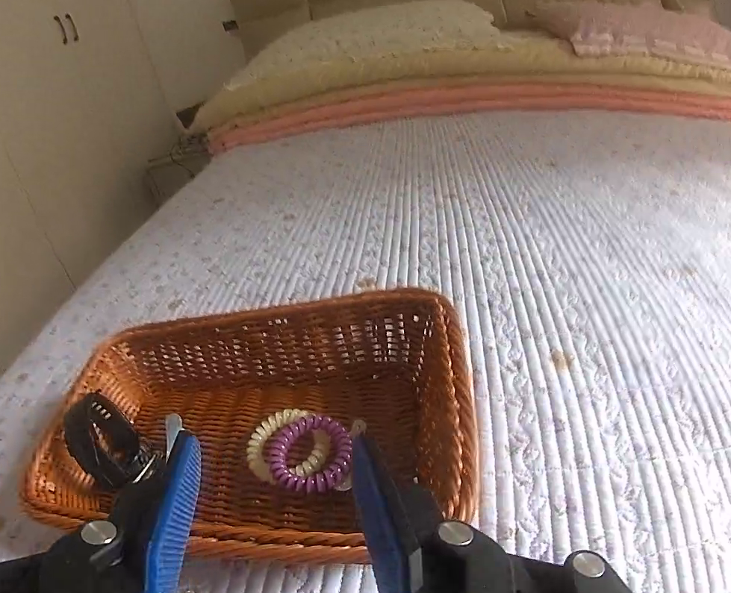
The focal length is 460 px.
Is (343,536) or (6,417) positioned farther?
(6,417)

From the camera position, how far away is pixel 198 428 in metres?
0.314

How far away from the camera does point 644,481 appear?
0.783ft

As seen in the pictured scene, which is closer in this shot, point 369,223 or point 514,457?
point 514,457

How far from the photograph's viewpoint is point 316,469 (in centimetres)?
25.9

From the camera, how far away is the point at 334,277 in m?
0.493

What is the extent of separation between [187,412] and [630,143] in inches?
33.82

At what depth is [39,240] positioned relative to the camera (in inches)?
46.44

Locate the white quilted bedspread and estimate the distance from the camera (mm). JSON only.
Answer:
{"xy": [617, 374], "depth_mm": 317}

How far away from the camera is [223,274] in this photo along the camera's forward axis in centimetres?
54.5

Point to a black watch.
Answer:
(101, 444)

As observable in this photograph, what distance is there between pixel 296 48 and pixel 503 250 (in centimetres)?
88.4

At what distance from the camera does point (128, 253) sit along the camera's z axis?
67.1 centimetres

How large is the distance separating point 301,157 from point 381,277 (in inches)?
20.81

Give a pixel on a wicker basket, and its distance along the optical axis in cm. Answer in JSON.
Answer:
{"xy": [460, 374], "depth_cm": 25.4}

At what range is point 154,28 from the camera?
1.648 meters

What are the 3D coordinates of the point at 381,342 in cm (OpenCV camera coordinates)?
(1.2, 3.3, 33.4)

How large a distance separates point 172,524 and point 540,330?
0.350 m

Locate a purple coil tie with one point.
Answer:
(308, 453)

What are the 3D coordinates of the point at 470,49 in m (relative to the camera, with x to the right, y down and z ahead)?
(0.268, -0.577, 0.958)

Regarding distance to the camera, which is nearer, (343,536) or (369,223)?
(343,536)
